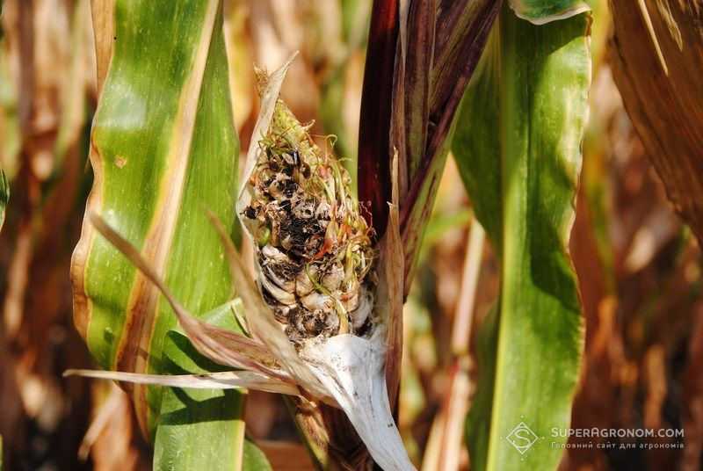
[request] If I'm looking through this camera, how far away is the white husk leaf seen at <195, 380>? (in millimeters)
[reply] Its depth is about 526 mm.
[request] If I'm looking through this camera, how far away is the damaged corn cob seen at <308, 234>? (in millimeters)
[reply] Its depth is about 514 mm.
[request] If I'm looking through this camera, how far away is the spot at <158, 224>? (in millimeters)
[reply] Its depth is about 587 mm.
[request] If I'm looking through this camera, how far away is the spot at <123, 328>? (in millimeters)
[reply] Its depth is about 589 mm.
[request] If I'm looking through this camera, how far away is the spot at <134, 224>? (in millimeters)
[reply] Its depth is about 580 mm.
